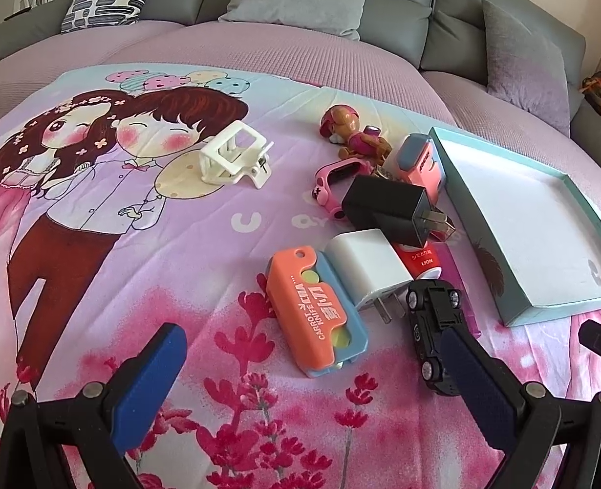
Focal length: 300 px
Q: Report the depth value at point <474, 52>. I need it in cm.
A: Maybe 71.5 centimetres.
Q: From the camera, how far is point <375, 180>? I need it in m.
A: The depth is 0.187 metres.
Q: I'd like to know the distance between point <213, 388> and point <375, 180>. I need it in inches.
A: 6.0 inches
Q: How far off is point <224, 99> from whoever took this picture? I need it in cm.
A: 30.8 centimetres from the camera.
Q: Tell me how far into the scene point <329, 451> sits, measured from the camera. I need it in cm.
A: Its depth is about 11.5 centimetres.
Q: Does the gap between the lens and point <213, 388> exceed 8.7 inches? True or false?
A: false
